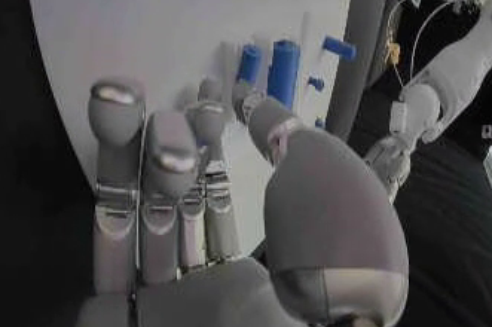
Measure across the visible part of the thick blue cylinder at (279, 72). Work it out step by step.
True size ≈ 2.4 cm
Endpoints: (269, 71), (297, 75)
Size in pixels = √((297 - 269)² + (75 - 71)²) = 28 px
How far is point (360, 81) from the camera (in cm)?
53.3
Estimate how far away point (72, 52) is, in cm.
7.3
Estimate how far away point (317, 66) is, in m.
0.257
